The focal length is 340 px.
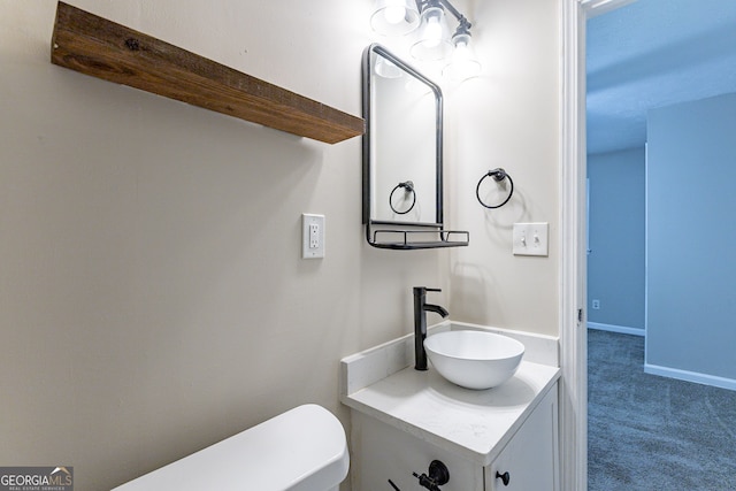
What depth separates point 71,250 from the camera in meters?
0.56

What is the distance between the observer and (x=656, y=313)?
9.68 feet

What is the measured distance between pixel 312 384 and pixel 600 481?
1.62 metres

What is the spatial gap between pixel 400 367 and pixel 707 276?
3073 mm

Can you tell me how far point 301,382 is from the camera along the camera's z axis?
35.1 inches

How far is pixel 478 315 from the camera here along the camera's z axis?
139 cm

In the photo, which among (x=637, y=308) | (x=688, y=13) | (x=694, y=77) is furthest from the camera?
(x=637, y=308)

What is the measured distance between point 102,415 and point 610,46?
2941 mm

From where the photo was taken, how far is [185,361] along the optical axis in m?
0.69

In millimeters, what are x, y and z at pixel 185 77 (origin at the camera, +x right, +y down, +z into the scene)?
(-319, -294, 588)

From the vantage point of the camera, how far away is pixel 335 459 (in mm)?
620

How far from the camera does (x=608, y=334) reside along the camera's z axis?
4.23m

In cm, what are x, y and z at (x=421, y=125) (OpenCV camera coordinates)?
(21, -47, 132)

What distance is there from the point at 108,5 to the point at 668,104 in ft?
12.8

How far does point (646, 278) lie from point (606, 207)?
164cm

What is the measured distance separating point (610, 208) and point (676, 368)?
2172mm

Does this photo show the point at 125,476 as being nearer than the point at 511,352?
Yes

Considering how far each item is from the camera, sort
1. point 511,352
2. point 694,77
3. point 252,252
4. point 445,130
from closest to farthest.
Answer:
point 252,252
point 511,352
point 445,130
point 694,77

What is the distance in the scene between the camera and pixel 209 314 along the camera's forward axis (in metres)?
0.72

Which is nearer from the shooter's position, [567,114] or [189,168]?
[189,168]

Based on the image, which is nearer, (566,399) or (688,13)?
(566,399)

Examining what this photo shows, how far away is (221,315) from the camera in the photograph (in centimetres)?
74

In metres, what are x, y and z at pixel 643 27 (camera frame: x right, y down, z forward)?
(1.57, -1.24, 1.91)
